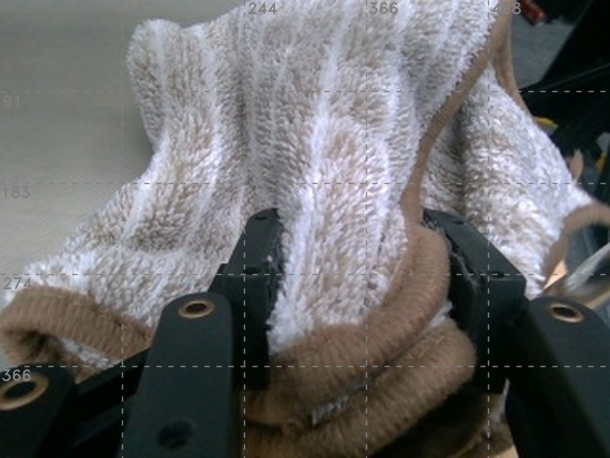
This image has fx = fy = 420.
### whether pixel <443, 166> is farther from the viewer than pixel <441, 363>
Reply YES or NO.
YES

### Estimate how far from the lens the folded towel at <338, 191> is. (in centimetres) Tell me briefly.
About 9 centimetres from the camera.

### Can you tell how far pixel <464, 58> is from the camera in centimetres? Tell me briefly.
Close to 10 centimetres.

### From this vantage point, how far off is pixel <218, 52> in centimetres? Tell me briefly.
Roughly 13 centimetres.

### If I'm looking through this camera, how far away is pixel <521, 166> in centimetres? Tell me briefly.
Close to 12 centimetres.

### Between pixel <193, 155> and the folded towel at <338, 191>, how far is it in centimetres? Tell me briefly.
Roughly 5 centimetres in a straight line.

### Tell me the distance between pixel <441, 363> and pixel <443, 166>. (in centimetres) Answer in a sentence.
The distance is about 7 centimetres.

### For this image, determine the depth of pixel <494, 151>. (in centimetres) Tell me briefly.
Approximately 12 centimetres.

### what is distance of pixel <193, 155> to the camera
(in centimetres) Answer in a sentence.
Pixel <193, 155> sits about 12 centimetres away.

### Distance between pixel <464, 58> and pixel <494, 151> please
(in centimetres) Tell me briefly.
Just about 4 centimetres.

